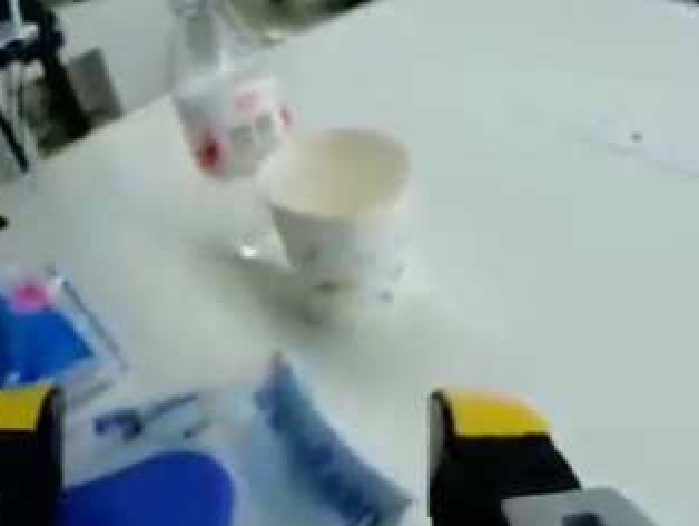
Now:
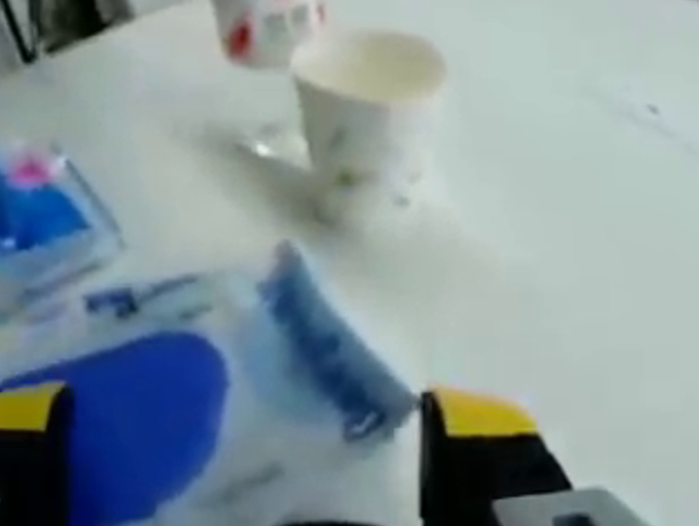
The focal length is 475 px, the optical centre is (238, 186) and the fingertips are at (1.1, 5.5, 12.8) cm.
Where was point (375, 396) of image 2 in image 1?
[370, 499]
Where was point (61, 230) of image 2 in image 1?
[64, 356]
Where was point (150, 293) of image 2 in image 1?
[153, 411]
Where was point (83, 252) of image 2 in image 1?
[87, 377]
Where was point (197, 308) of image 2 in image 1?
[198, 425]
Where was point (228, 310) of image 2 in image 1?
[228, 425]
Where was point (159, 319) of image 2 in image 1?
[164, 439]
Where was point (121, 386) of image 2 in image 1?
[134, 505]
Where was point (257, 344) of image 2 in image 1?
[257, 454]
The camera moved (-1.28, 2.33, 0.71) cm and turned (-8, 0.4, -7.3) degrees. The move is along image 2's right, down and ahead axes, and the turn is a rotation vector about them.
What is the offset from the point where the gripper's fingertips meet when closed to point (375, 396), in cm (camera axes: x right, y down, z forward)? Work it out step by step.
Match in image 1: (370, 499)
Lens distortion: large, but it has little effect on this depth
Without the rotation = (370, 499) rotated by (8, -0.4, 7.3) degrees = (323, 424)
Shift in x = 323 - 375 = -52 px
Pixels from centre = 323 - 238 = 85 px
Depth = (focal length * move right - pixels from centre * move ahead) / shift = (475 * (-1.28) - 85 * 0.71) / (-52) = (-608 - 60.35) / (-52) = -668.35 / (-52) = 12.9 cm
Right of the camera ~ 4.1 cm
Down from the camera ~ 6.3 cm
Offset = (right, down, depth) - fingertips = (4.1, 6.3, 12.9) - (1.1, 5.5, 12.8) = (3.0, 0.8, 0.1) cm
Would the fingertips close on that exact spot? maybe
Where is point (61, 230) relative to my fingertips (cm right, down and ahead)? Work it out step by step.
Match in image 1: (64, 356)
Lens distortion: too large to triangulate
Estimated depth ~ 23.0 cm
Right of the camera ~ -9.1 cm
Down from the camera ~ 2.2 cm
Offset = (right, down, depth) - fingertips = (-9.1, 2.2, 23.0) - (1.1, 5.5, 12.8) = (-10.2, -3.3, 10.2) cm
Would the fingertips close on that exact spot? no
